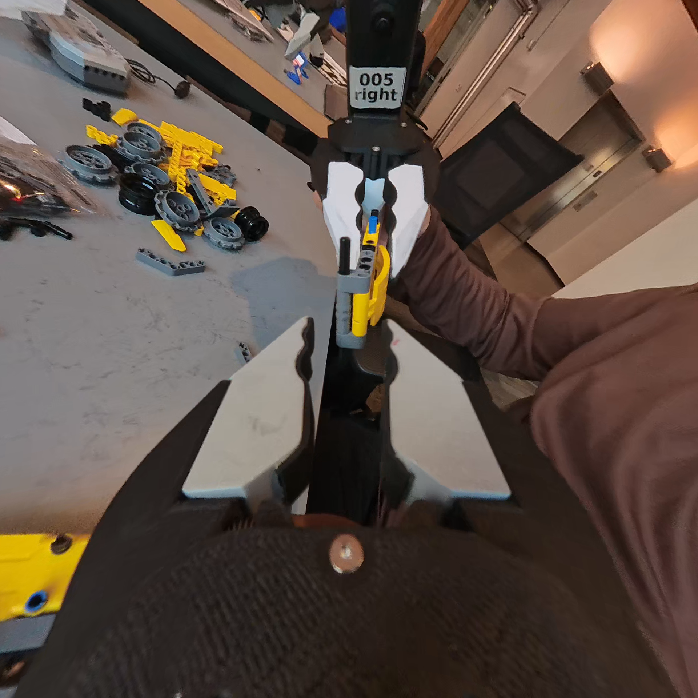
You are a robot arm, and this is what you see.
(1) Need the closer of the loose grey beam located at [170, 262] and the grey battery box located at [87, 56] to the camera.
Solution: The loose grey beam
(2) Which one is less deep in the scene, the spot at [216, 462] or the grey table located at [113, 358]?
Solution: The spot at [216, 462]
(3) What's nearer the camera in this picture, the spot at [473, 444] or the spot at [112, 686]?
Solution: The spot at [112, 686]
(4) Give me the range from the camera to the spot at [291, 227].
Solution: 0.391 meters
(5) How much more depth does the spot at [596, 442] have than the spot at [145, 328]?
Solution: 0.045 meters
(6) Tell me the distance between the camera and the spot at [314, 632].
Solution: 0.042 meters
